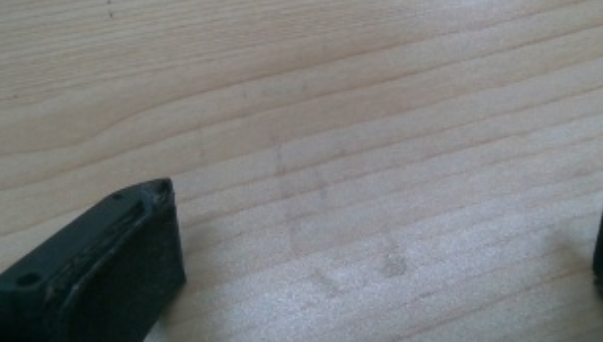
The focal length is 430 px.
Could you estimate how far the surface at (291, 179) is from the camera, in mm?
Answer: 139mm
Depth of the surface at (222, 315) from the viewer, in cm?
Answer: 12.3cm
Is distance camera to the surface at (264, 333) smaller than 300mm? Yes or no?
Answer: yes
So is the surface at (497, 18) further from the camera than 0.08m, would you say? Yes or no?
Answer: yes
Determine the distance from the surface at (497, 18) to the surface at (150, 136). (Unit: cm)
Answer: 13.6cm
